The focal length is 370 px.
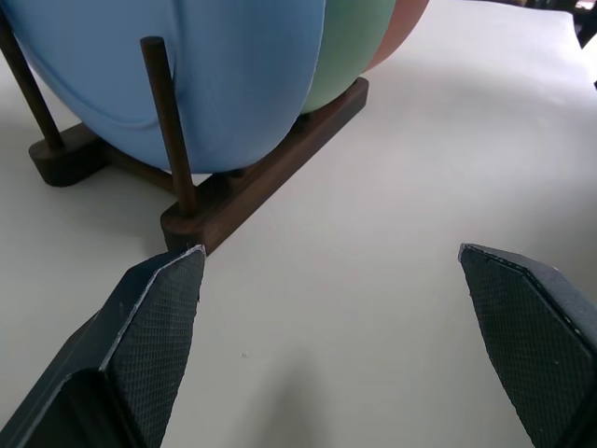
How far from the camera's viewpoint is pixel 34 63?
0.17 meters

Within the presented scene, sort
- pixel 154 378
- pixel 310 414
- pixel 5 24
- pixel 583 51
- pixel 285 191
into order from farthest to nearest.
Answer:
1. pixel 583 51
2. pixel 285 191
3. pixel 5 24
4. pixel 310 414
5. pixel 154 378

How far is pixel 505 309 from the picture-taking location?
7.9 cm

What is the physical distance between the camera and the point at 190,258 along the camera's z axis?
0.09 m

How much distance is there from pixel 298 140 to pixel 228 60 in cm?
11.2

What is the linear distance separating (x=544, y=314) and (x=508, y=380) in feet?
0.07

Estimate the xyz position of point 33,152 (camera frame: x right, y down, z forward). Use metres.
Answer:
(-0.150, -0.042, 0.205)

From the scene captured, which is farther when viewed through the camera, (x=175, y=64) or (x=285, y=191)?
(x=285, y=191)

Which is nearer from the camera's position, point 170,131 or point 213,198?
point 170,131

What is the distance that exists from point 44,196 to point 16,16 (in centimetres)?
9.3

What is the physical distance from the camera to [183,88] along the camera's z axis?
0.14 m

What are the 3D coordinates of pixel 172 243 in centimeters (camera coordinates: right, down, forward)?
(-6.0, 0.8, 17.4)

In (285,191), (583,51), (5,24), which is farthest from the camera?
(583,51)

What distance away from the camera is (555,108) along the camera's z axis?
1.064 ft

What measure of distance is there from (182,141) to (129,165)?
0.296 feet

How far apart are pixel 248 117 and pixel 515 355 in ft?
0.37

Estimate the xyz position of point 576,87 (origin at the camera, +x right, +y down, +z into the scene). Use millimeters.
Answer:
(277, -139, 361)

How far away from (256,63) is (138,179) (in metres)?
0.14

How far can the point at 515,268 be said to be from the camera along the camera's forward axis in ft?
0.25

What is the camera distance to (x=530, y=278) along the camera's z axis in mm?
72

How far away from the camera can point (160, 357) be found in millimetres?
71

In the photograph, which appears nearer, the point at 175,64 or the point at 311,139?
the point at 175,64

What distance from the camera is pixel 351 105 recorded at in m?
0.28
